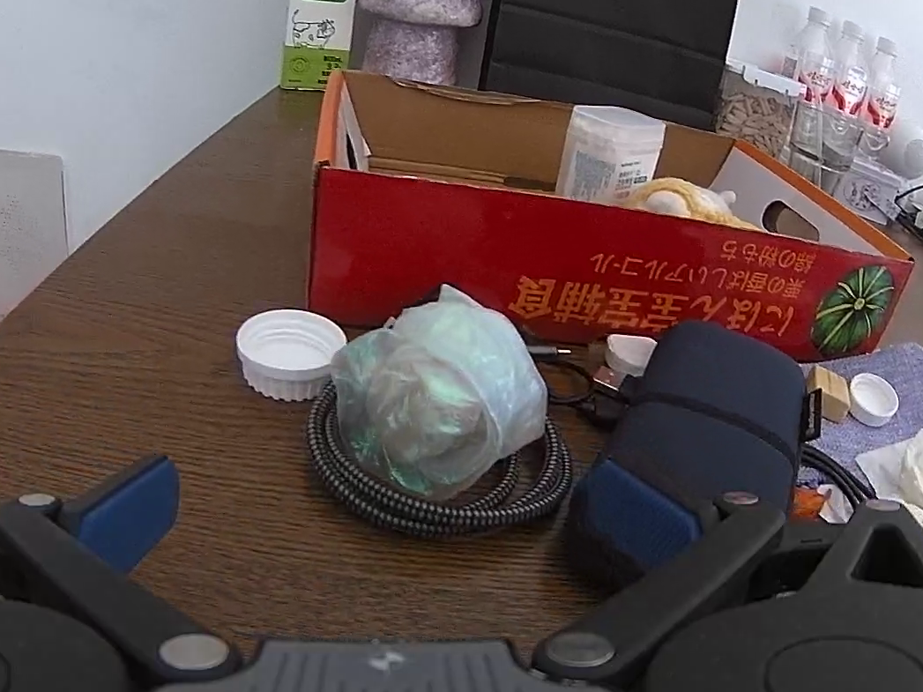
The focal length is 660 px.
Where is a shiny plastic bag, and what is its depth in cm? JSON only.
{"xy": [440, 393], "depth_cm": 18.6}
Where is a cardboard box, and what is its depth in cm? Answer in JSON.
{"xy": [489, 222], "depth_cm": 26.4}
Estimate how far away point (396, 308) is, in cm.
28.6
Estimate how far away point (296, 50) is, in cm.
68.5
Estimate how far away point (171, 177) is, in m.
0.426
